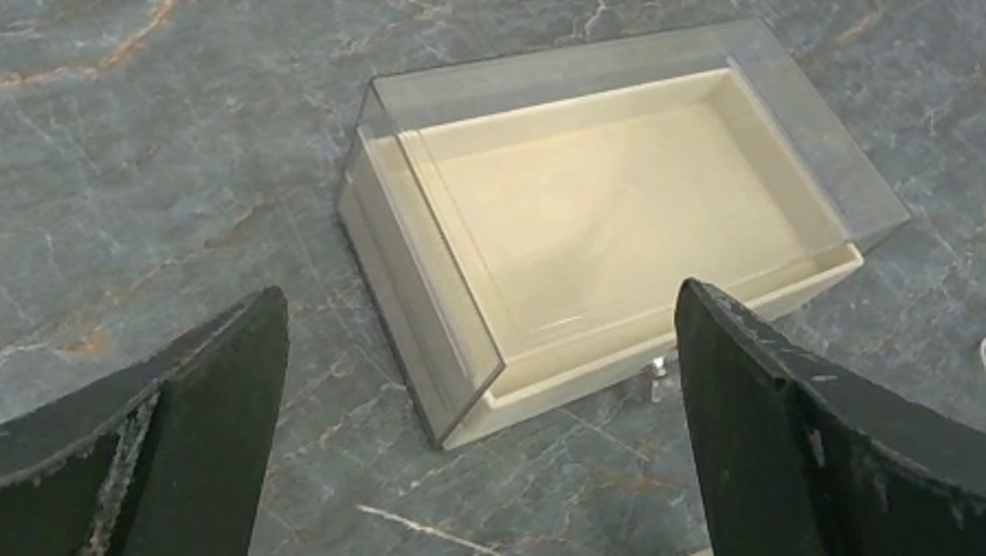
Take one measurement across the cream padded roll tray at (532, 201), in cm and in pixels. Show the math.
Actual size ≈ 24.8 cm
Edge pixels: (370, 283), (821, 97)
Size in the image = √((821 - 370)² + (283 - 97)²) = 488 px
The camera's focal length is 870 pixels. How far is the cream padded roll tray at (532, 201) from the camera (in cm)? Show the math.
Depth = focal length × actual size / size in the image = 870 × 24.8 / 488 = 44.2 cm
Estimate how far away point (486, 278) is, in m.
0.40
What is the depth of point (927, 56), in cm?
68.6
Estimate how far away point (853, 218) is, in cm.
43.6
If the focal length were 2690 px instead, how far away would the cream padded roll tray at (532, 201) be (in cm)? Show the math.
Depth = focal length × actual size / size in the image = 2690 × 24.8 / 488 = 136.7 cm
